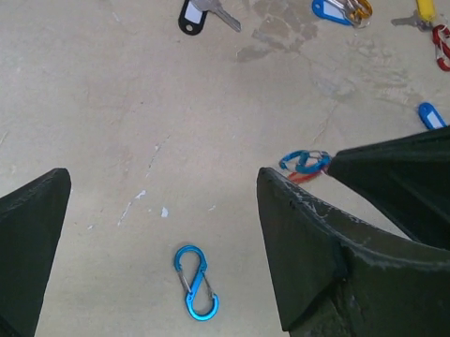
Query: Pushing the bare silver key at <206, 2> in a straight line until it touches the red clip at <442, 33>: which way does the bare silver key at <206, 2> travel in the camera's view, right or left?
Options: right | left
Result: right
Query: Swiping the red clip at <442, 33> away from the gripper: left or right, from the camera's view?
Options: left | right
Result: right
Query: If a cord tied at the lens exactly reached the blue clip at <191, 289>, would it be too short for the red clip at <442, 33>?
Options: yes | no
Result: yes
Query: If an ultrasonic sensor beside the lens pinged both, which echo would return last: the blue clip at <191, 289> or the red clip at <442, 33>?
Options: the blue clip | the red clip
Result: the red clip
